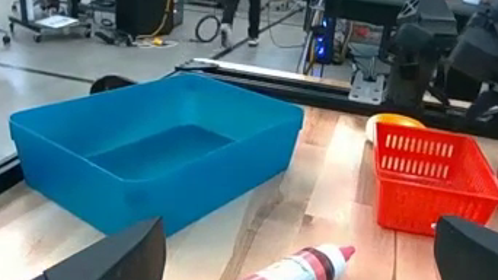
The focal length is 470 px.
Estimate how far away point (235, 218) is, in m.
0.446
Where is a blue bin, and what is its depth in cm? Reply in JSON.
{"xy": [137, 152], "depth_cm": 54.2}
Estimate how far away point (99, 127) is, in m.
0.522
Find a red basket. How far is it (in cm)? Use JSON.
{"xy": [425, 150], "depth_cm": 53.8}
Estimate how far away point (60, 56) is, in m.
3.854
